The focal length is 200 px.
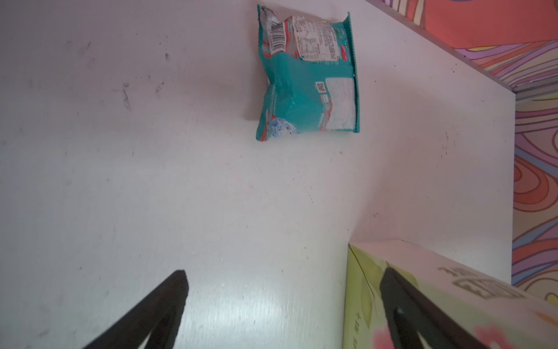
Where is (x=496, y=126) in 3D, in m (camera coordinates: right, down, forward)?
(0.515, -0.099, 0.463)

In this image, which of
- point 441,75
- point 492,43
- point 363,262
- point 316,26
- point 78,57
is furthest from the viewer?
point 492,43

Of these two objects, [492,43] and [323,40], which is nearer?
[323,40]

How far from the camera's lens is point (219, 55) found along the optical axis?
206 millimetres

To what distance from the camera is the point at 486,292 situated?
0.17 meters

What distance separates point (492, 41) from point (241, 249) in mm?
609

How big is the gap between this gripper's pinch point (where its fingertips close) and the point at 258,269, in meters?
0.14

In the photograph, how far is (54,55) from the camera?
15.4cm

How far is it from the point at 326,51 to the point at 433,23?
0.31 metres

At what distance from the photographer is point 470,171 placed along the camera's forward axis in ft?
1.35

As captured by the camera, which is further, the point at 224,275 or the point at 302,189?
the point at 302,189

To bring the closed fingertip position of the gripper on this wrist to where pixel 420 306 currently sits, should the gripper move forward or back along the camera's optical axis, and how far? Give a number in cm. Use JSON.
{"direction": "back", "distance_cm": 2.5}

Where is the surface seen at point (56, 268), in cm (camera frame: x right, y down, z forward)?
(-17.6, 7.1, 15.3)

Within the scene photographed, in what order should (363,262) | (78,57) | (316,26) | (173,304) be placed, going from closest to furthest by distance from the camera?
(173,304), (78,57), (316,26), (363,262)

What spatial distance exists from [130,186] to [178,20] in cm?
15.5

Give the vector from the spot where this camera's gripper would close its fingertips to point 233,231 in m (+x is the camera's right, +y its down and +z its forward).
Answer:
(-0.049, 0.009, 0.114)

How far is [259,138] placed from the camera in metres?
0.20

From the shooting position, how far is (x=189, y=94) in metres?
0.19

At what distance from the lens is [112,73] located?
0.17 metres

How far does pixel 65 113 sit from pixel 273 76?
0.18 meters

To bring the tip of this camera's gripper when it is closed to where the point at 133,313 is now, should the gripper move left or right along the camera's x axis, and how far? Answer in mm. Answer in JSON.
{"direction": "left", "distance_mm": 52}

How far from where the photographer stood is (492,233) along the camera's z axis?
45.0cm

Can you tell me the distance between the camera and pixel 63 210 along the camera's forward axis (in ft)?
0.51

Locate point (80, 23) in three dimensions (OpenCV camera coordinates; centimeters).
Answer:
(-16.4, -11.5, 16.1)

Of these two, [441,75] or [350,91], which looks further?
[441,75]

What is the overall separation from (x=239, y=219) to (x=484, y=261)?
22.26 inches

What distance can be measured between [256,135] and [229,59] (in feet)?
0.27
